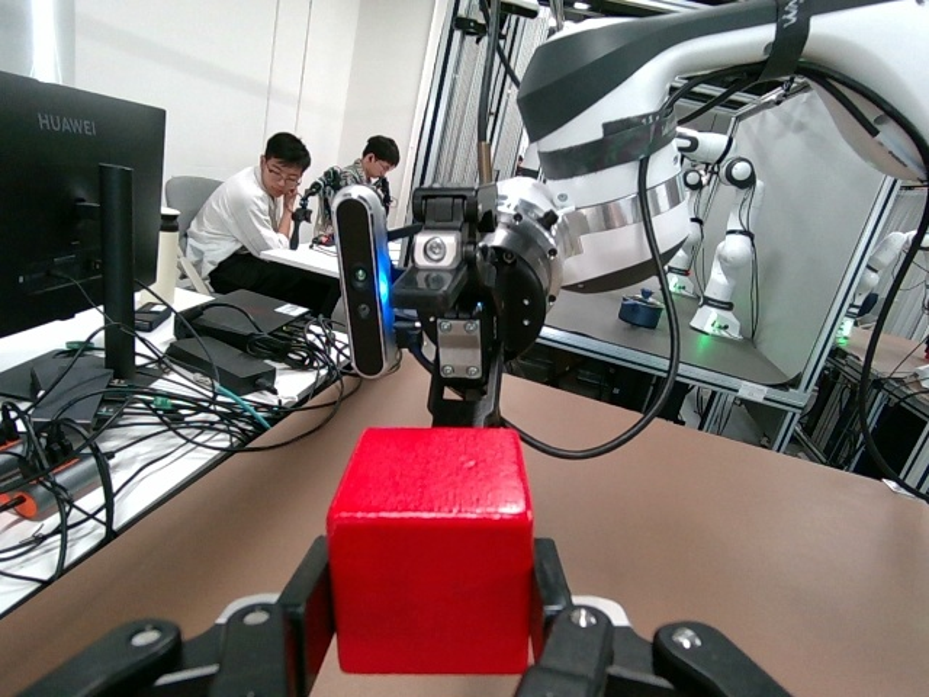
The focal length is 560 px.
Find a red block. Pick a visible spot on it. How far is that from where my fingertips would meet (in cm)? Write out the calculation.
Where the fingertips would meet: pixel (433, 567), depth ≈ 16.4 cm
Red block: pixel (430, 511), depth ≈ 13.2 cm
Forward = object depth − fingertip depth = 13.2 − 16.4 = -3.2 cm
Right of the fingertips ≈ 0.1 cm
Down from the fingertips ≈ -2.5 cm
Total distance = √(forward² + right² + down²) = √((-3.2)² + 0.1² + (-2.5)²) = 4.1 cm
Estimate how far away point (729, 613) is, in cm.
69.4
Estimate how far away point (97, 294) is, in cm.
91.8
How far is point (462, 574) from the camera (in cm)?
13.3
